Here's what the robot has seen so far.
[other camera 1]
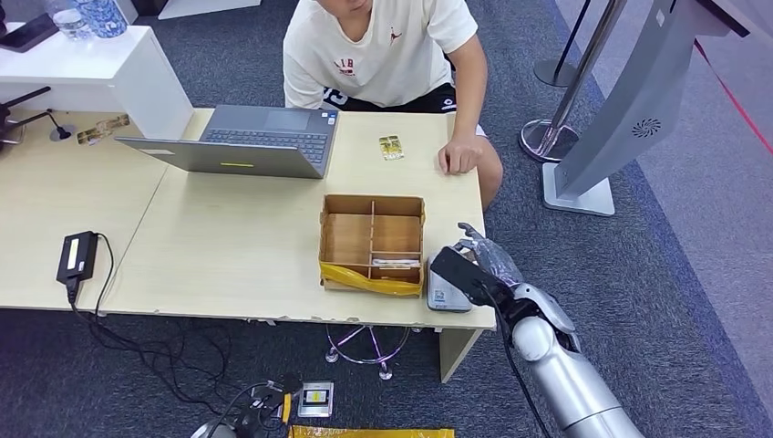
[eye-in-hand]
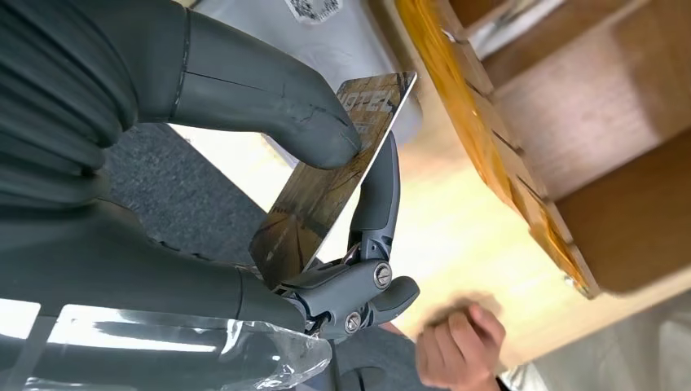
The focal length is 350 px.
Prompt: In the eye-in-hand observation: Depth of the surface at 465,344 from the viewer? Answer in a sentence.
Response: The picture puts the surface at 465,344 at a depth of 36.6 centimetres.

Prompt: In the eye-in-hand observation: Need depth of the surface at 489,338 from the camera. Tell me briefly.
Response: The surface at 489,338 is at a depth of 37.8 centimetres.

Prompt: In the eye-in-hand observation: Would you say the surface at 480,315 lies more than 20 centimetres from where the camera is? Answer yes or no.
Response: yes

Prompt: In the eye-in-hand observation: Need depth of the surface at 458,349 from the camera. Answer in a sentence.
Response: The picture puts the surface at 458,349 at a depth of 37.3 centimetres.

